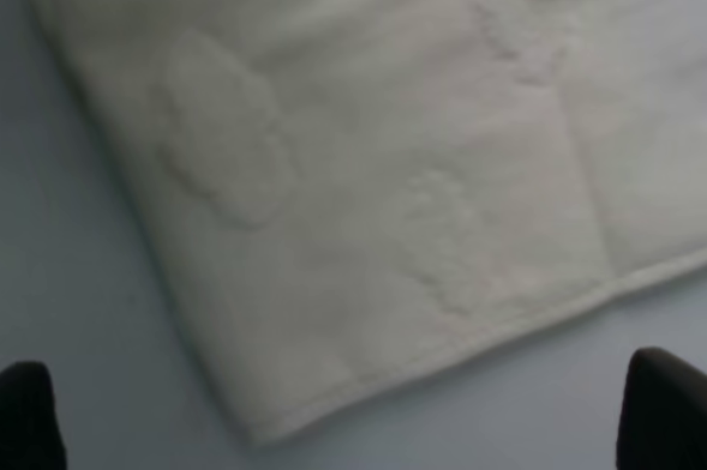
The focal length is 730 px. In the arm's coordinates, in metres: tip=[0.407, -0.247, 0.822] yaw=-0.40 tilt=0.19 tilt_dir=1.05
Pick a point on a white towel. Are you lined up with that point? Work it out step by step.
White towel: at (403, 121)
Going straight down, the gripper lands at: (318, 236)
Offset right in the image ≈ 0.023 m
Offset up in the image ≈ 0.030 m
Image right, in the arm's axes = (cos(yaw), sin(yaw)) = (cos(-0.40), sin(-0.40)) = (0.921, -0.389)
Image up, in the arm's axes = (-sin(yaw), cos(yaw)) = (0.389, 0.921)
Move = offset right * image right + offset up * image up = 0.023 * (0.921, -0.389) + 0.030 * (0.389, 0.921) = (0.033, 0.019) m
New position = tip + move = (0.407, -0.247) + (0.033, 0.019) = (0.440, -0.228) m
Length of the move = sqrt(0.033^2 + 0.019^2) = 0.038 m
Lined up (within 0.02 m)? 0.038 >= 0.02, so no
